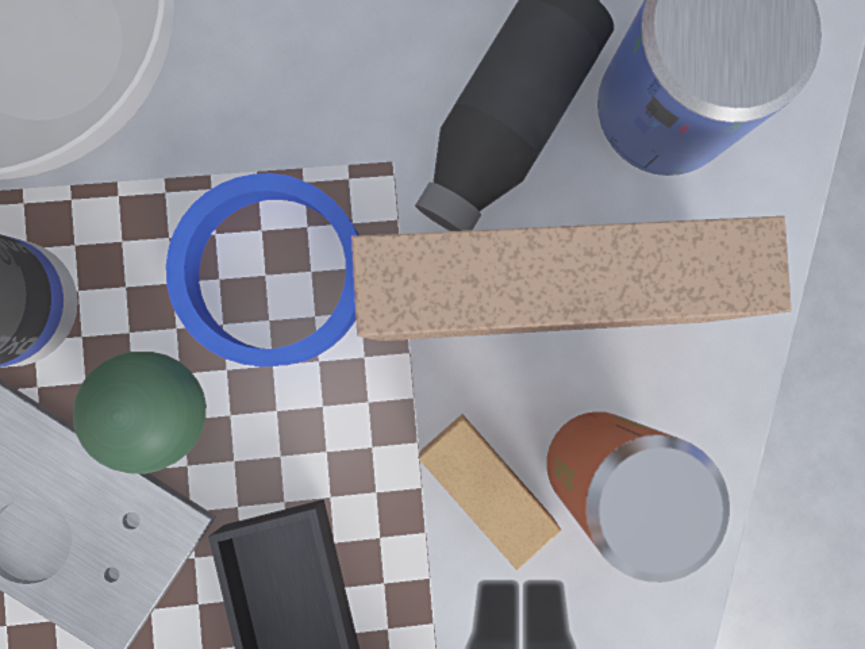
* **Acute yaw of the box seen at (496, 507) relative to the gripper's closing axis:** 49 degrees
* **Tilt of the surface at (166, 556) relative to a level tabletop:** 0 degrees
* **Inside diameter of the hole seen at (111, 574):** 0.7 cm
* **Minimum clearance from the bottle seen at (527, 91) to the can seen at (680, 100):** 0.6 cm
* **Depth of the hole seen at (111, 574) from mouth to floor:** 0.6 cm
